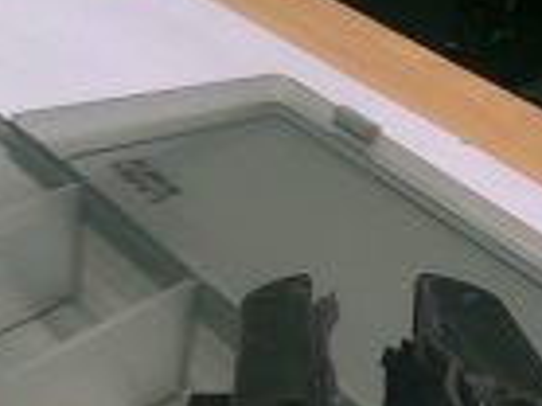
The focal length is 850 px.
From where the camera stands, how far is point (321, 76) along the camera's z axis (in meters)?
0.395

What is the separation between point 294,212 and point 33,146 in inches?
3.76

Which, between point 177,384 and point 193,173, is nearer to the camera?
point 177,384

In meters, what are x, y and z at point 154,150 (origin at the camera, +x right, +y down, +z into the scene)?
(-0.041, -0.018, 0.304)

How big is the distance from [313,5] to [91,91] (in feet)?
0.633

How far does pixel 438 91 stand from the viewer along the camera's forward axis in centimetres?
44.7

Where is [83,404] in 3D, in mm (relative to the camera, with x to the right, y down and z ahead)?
(-45, 49, 202)

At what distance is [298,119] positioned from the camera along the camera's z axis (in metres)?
0.351

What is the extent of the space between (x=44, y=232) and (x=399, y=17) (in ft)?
4.705

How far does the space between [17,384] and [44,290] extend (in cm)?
6.8

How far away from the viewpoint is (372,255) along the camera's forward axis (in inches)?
11.47

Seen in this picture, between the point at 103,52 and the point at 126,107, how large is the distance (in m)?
0.091

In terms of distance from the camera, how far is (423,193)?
0.327 m

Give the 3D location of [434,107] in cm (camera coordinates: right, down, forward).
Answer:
(8.3, -4.7, 43.4)

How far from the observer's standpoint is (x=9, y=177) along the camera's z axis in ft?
0.858

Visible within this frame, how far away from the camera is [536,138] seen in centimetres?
42.3

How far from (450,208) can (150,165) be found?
11.3 centimetres

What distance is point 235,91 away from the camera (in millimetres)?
345

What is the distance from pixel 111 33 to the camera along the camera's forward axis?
403 millimetres
